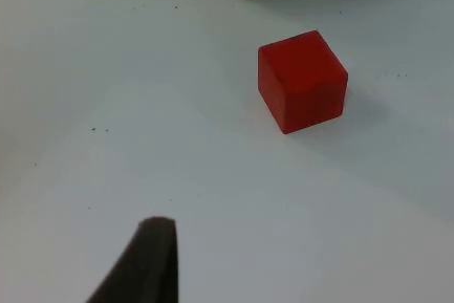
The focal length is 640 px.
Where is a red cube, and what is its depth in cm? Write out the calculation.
Position in the image: (302, 76)
Opposite edges: (289, 38), (317, 123)
Size in the image = sqrt((317 - 289)**2 + (123 - 38)**2) = 89 px
Physical size ~ 6.7 cm
Distance from the camera = focal length * physical size / size in the image = 640 * 6.7 / 89 = 48.2 cm
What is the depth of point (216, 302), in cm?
39.8
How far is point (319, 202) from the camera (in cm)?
43.9
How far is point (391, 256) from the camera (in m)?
0.411
